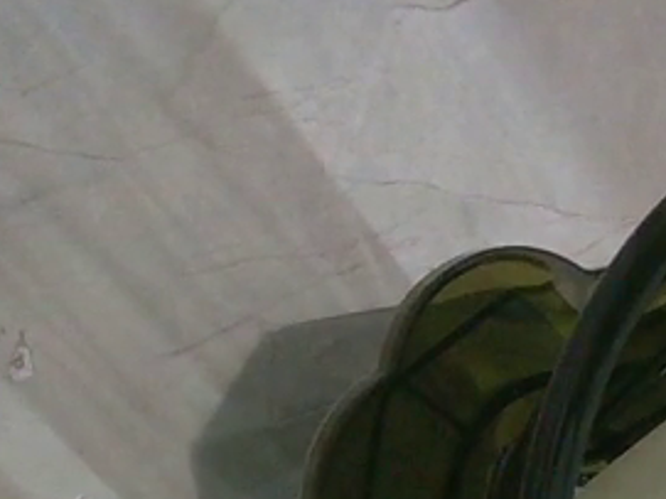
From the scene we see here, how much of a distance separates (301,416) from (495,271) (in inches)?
4.09

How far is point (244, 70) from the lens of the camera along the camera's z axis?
0.264m

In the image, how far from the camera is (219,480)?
0.805 feet

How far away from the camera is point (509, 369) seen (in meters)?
0.162

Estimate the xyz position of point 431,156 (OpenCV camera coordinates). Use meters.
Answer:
(0.029, -0.026, 0.281)

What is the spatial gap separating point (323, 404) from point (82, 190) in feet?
0.265

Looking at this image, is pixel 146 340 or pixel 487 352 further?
pixel 146 340

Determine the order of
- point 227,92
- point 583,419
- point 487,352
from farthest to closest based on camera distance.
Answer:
point 227,92 → point 487,352 → point 583,419

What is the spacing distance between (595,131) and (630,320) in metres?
0.223

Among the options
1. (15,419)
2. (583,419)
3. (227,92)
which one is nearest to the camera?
(583,419)

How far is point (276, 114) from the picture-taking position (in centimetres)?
26.6

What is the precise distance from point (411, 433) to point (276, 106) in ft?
0.428

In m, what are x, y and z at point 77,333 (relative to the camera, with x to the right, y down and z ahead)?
(-0.061, 0.021, 0.239)

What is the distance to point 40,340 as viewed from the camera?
236 millimetres

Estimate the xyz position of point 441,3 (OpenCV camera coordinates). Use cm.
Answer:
(3.2, -7.0, 28.9)

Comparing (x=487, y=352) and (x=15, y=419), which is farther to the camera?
(x=15, y=419)

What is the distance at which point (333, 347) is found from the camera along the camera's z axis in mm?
261

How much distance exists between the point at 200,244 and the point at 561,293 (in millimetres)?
113

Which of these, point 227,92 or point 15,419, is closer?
point 15,419

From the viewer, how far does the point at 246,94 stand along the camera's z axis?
263 mm

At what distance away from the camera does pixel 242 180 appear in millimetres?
260

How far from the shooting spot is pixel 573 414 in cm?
8.8

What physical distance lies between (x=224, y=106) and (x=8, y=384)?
0.088 metres
